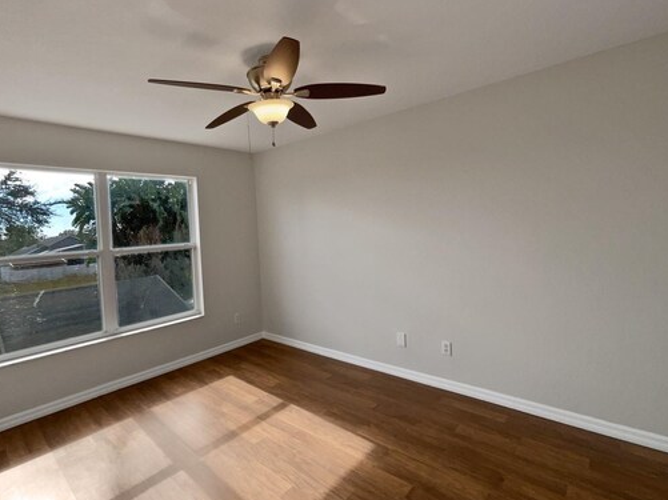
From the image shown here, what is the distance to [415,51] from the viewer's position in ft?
6.60

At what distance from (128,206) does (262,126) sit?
1592mm

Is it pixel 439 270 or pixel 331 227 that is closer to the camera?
pixel 439 270

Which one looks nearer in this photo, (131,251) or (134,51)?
(134,51)

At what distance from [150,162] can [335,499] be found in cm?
328

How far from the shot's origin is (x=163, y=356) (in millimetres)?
3511

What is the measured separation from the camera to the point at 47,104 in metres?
2.29

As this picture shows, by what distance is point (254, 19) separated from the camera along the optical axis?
1.55m

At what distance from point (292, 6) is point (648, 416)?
10.2 feet

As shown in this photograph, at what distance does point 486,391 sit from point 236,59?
3038 millimetres

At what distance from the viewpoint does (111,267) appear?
3.14m

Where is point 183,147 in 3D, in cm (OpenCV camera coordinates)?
(-168, -114, 361)

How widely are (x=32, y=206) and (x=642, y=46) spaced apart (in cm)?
448

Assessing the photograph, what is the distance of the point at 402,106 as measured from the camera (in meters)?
2.98

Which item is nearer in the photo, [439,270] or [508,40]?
[508,40]

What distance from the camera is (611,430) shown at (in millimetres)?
2425

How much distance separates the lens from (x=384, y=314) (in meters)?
3.41

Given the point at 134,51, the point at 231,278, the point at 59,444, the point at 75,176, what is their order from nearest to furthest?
the point at 134,51, the point at 59,444, the point at 75,176, the point at 231,278

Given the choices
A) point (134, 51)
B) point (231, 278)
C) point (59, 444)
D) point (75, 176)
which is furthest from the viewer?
point (231, 278)

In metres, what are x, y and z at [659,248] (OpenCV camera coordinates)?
(1.93, -0.02, 2.19)

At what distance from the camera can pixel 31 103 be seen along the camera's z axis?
2.25 metres

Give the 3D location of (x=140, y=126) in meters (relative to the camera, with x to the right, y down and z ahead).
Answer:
(-1.77, -1.13, 2.93)

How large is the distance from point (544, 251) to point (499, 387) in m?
1.13
